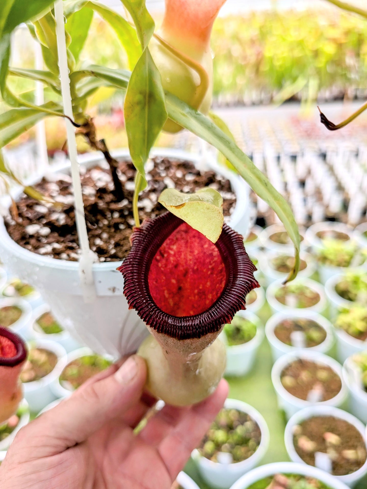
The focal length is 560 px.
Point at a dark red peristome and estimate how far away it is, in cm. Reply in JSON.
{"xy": [186, 276], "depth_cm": 34.9}
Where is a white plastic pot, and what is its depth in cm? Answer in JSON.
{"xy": [295, 401], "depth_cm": 65.2}
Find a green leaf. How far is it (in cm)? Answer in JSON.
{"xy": [238, 164], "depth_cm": 31.2}
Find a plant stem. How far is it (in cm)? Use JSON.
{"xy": [104, 149], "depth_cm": 37.5}
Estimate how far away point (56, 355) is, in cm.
77.0
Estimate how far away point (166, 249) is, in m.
0.34
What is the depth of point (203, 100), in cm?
33.9
